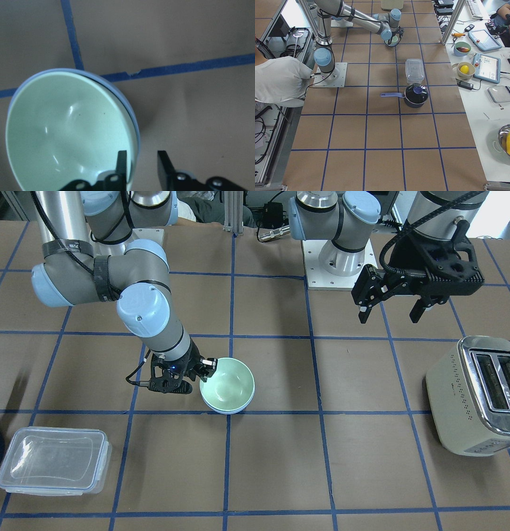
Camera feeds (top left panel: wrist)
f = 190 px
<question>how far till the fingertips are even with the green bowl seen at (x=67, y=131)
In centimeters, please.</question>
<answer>5.2</answer>
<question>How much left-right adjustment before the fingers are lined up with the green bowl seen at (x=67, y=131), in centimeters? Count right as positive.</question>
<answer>-8.2</answer>
